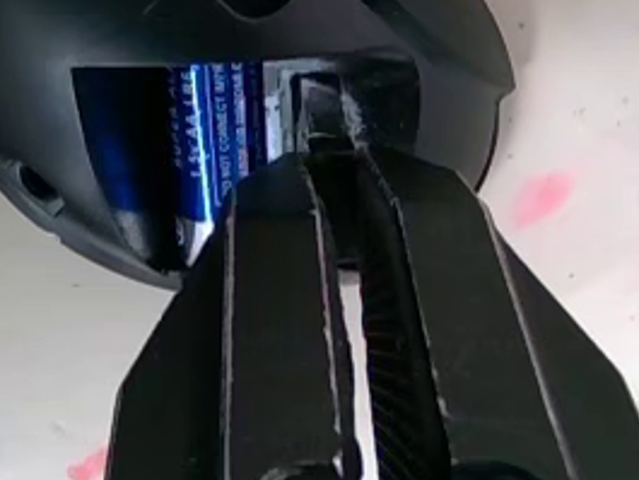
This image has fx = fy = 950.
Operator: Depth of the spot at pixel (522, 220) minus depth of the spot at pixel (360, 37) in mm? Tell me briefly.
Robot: My estimate is 32mm.
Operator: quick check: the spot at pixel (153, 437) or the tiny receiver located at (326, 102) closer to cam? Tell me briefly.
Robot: The spot at pixel (153, 437) is the nearer one.
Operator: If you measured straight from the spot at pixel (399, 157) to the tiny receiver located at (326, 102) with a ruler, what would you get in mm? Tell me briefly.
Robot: Close to 20mm.
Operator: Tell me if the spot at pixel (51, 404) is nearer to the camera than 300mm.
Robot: yes
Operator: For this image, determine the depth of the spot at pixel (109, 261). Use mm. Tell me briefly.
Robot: 128mm, roughly.
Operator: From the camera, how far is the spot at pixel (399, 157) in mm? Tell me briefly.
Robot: I'd estimate 97mm.
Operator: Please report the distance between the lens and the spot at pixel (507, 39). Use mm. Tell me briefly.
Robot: That's 124mm.
